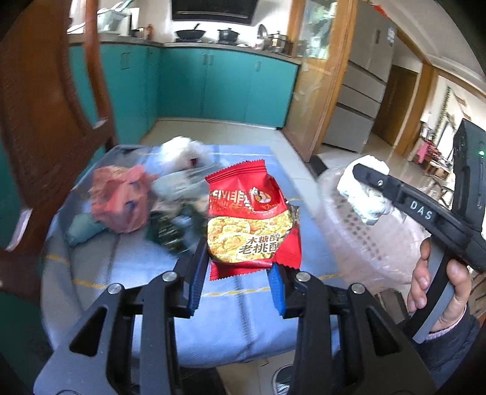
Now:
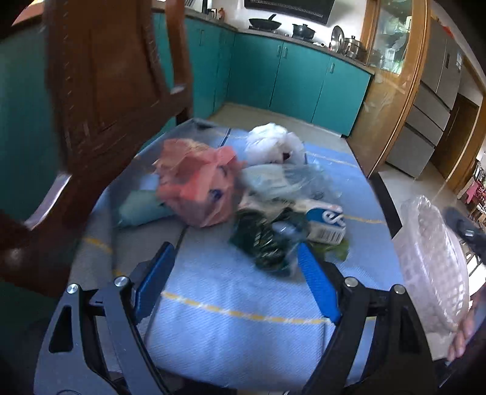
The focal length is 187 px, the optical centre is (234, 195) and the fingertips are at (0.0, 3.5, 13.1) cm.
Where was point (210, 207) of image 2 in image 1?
[129, 216]
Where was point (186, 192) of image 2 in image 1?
[109, 208]
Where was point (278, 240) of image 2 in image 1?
[177, 230]
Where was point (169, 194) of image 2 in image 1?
[98, 212]
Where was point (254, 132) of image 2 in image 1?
[165, 146]
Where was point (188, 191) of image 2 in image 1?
[110, 206]
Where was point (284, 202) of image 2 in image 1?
[188, 200]
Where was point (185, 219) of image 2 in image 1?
[114, 229]
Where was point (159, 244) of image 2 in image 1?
[101, 252]
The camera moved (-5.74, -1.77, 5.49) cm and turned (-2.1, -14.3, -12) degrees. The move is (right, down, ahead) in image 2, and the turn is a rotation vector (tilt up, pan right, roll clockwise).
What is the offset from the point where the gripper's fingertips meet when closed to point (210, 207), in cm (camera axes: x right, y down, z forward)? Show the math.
Match in image 1: (129, 216)
Lens distortion: too large to triangulate
Depth by eye ~ 19.2 cm
Right of the camera = (x - centre x) * depth / focal length = (210 - 234) * 19.2 / 187 = -2.5 cm
Down from the camera = (y - centre y) * depth / focal length = (207 - 195) * 19.2 / 187 = 1.2 cm
Offset = (right, down, depth) - fingertips = (-2.5, 1.2, 19.2) - (0.0, 3.5, 13.1) = (-2.5, -2.3, 6.1) cm
If I closed now, would that point be between the fingertips? no
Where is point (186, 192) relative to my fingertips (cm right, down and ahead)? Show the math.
Match in image 1: (109, 208)
Lens distortion: too large to triangulate
Depth by eye ~ 17.5 cm
Right of the camera = (x - centre x) * depth / focal length = (186 - 234) * 17.5 / 187 = -4.5 cm
Down from the camera = (y - centre y) * depth / focal length = (192 - 195) * 17.5 / 187 = -0.3 cm
Offset = (right, down, depth) - fingertips = (-4.5, -0.3, 17.5) - (0.0, 3.5, 13.1) = (-4.5, -3.8, 4.4) cm
If I closed now, would that point be between the fingertips? no
